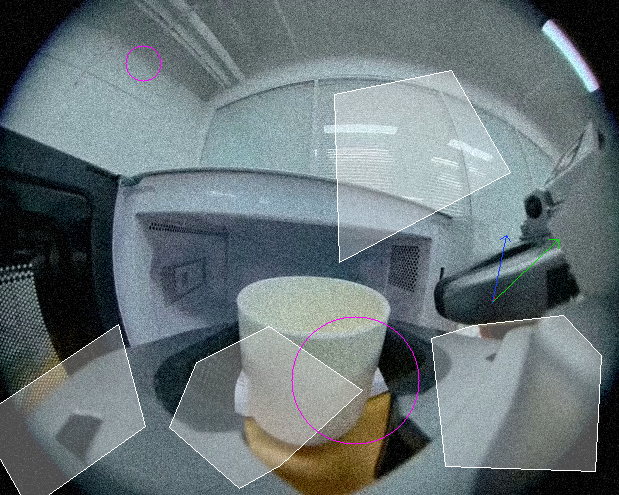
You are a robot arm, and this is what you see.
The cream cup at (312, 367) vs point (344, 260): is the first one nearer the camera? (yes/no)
yes
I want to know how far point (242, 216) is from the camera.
about 9.4 cm
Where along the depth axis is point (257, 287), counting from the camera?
about 8.0 cm
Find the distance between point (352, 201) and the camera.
about 10.8 cm
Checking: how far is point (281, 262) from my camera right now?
about 37.9 cm
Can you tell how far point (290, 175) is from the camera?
about 9.5 cm
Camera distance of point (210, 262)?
about 28.7 cm
